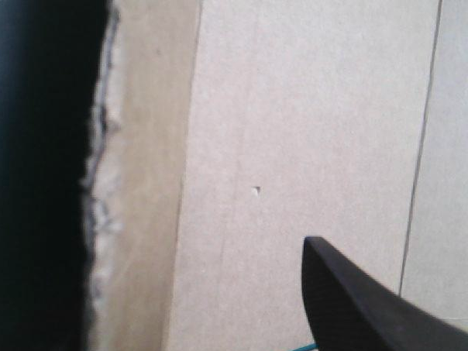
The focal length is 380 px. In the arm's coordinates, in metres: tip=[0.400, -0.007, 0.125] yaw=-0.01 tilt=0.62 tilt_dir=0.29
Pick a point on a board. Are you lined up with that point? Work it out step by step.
Board: at (297, 115)
Where the gripper would land if it went straight down: (148, 222)
Gap right in the picture ≈ 0.090 m
Gap up in the picture ≈ 0.040 m
Picture right, in the arm's axes = (cos(yaw), sin(yaw)) = (cos(-0.01), sin(-0.01)) = (1.000, -0.010)
Picture up, in the arm's axes = (-sin(yaw), cos(yaw)) = (0.010, 1.000)
Move = gap right · picture right + gap up · picture up = 0.090 · (1.000, -0.010) + 0.040 · (0.010, 1.000) = (0.090, 0.039) m
Target = tip + move = (0.400, -0.007) + (0.090, 0.039) = (0.490, 0.032) m
Length of the move = √(0.090² + 0.039²) = 0.098 m
Lined up (within 0.02 m)? 0.098 ≥ 0.02, so no
